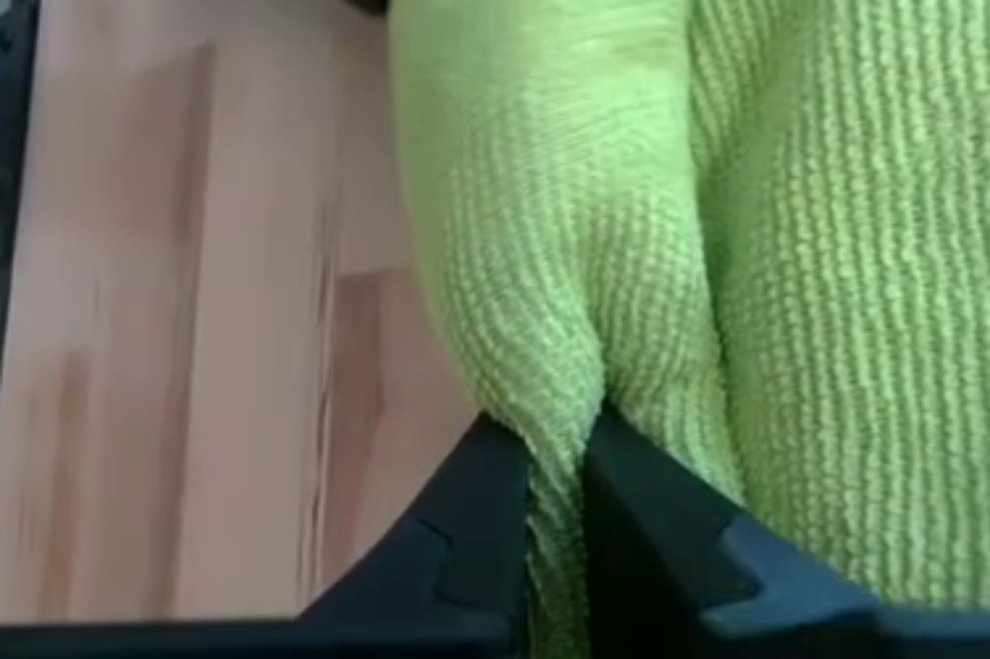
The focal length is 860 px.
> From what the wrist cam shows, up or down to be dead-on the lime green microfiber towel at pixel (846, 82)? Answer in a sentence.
Move up in the image.
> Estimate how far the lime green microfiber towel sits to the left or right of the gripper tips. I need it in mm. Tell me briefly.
34 millimeters to the right, approximately.
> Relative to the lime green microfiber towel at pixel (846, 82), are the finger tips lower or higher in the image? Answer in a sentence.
The finger tips are lower in the image.
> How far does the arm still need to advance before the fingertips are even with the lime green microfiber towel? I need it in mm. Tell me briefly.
6 millimeters more.
